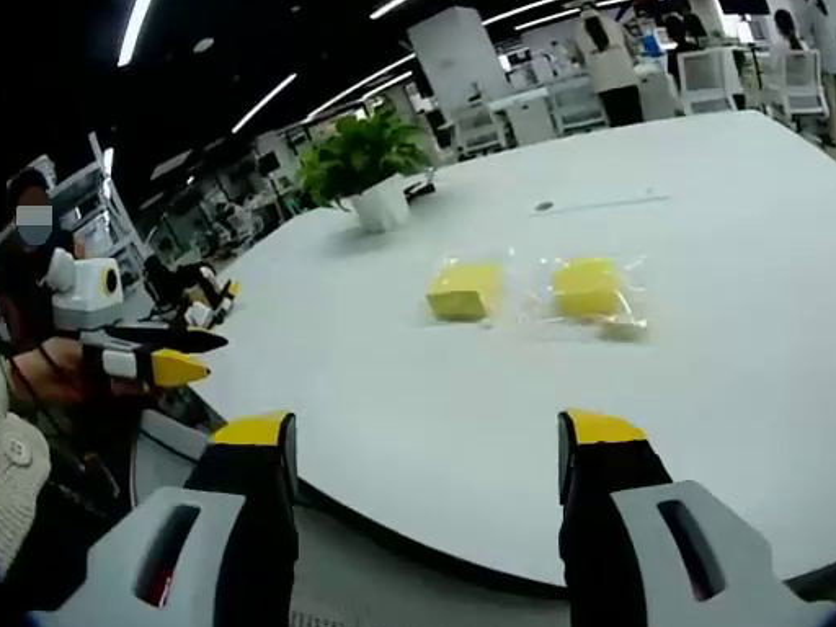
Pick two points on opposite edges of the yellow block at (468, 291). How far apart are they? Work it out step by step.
Actual span: about 9.7 cm
Opposite edges: (428, 291), (500, 291)
Span in pixels = 500 - 428 = 72 px
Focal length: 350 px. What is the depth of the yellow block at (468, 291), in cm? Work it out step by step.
Depth = focal length * actual span / span in pixels = 350 * 9.7 / 72 = 47.2 cm
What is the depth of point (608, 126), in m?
2.548
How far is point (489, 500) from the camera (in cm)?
22.3
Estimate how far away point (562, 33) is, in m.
4.825
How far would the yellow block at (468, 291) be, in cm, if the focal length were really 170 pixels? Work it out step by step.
Depth = focal length * actual span / span in pixels = 170 * 9.7 / 72 = 22.9 cm
